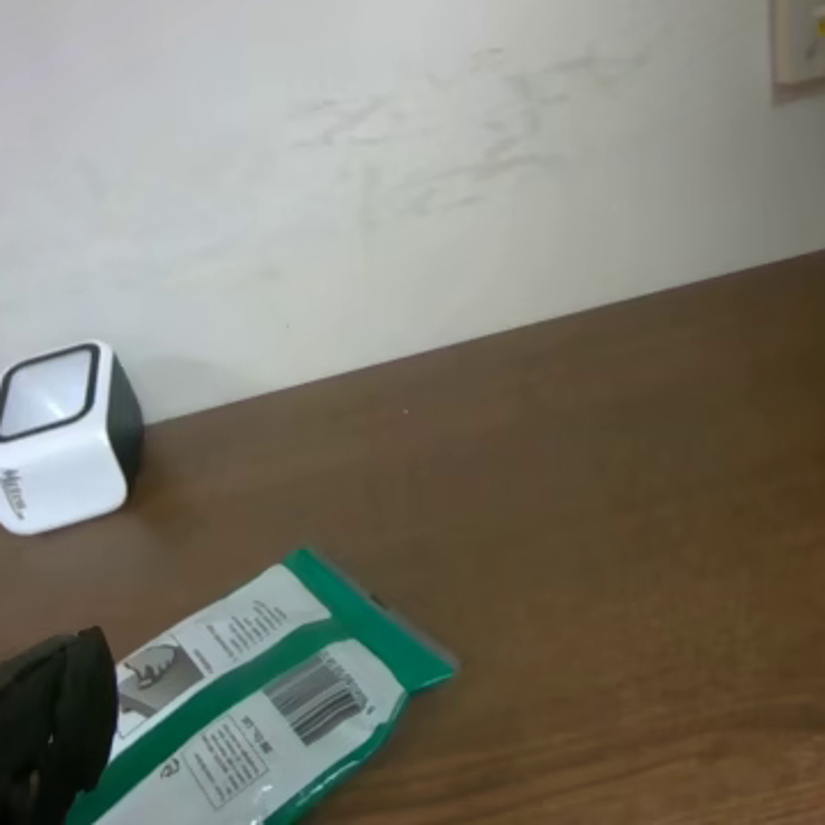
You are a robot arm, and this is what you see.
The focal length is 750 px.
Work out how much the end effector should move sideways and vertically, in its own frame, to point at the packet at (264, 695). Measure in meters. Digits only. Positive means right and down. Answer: -0.084, 0.167
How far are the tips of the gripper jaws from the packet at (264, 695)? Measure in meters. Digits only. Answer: 0.247
